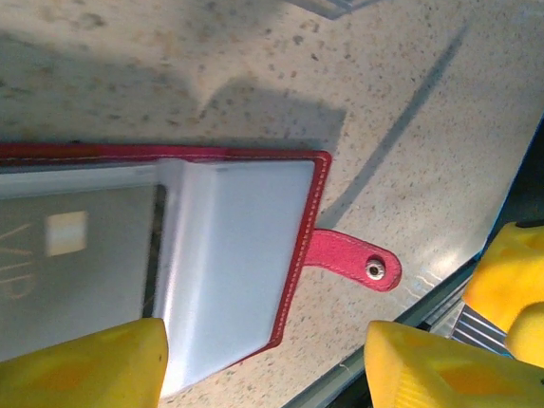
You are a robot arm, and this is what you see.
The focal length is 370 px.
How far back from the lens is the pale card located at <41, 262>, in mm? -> 87 millimetres
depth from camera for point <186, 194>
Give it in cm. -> 11.2 centimetres
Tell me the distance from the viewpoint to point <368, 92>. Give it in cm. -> 17.5 centimetres
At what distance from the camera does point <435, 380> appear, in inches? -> 2.5 inches
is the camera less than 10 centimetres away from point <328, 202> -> no
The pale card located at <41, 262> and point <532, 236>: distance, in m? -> 0.153 metres
